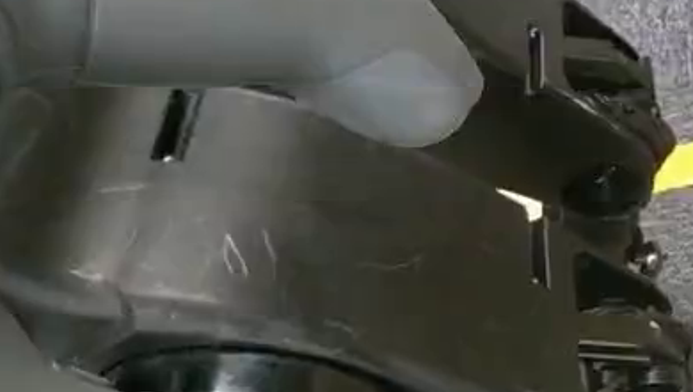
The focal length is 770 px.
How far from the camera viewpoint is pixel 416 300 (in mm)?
251

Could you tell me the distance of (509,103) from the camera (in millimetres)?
364

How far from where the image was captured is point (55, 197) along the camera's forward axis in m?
0.237

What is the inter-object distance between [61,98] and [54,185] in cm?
2.8

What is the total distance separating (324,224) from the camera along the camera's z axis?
0.250 m

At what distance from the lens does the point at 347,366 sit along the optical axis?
0.235 meters

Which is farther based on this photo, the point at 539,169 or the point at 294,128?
the point at 539,169

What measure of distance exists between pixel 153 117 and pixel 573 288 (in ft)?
0.540

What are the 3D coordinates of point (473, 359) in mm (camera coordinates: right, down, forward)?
(43, 55, 252)

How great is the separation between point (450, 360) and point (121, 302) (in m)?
0.100

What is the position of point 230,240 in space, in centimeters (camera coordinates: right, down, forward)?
(-3.3, 1.4, 23.8)

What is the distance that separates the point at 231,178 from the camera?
9.82 inches

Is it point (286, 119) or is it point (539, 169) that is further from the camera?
point (539, 169)

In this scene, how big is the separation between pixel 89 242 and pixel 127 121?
4.3 cm

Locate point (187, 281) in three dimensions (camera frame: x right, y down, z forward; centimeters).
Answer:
(-4.4, 2.5, 22.9)

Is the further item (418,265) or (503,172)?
(503,172)

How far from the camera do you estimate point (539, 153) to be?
39.0 cm

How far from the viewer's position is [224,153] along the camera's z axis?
254mm

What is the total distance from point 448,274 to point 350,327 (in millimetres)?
46

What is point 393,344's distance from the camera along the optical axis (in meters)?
0.239
